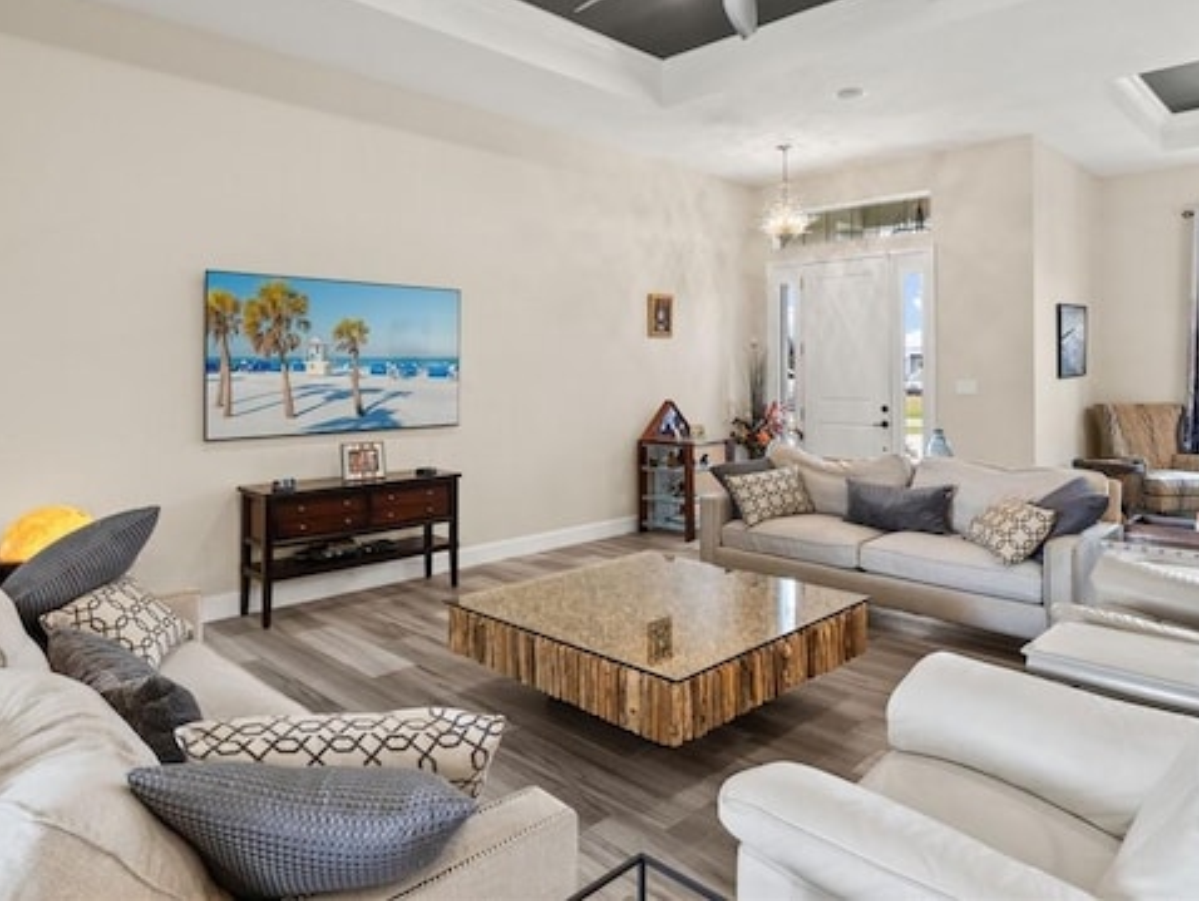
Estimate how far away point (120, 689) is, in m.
1.631
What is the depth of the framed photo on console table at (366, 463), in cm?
494.1
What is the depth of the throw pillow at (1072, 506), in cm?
385.9
